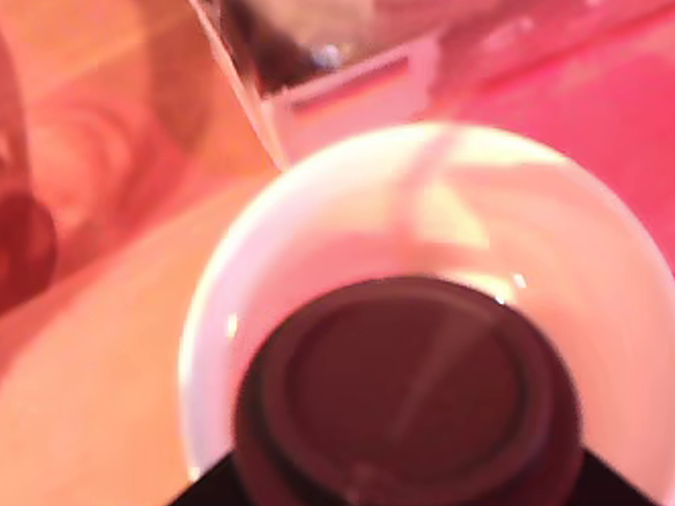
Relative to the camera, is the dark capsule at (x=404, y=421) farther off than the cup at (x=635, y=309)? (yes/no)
No.
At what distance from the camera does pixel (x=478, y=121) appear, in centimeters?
23.4
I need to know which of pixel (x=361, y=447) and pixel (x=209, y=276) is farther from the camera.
pixel (x=209, y=276)
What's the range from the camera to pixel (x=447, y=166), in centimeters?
15.5
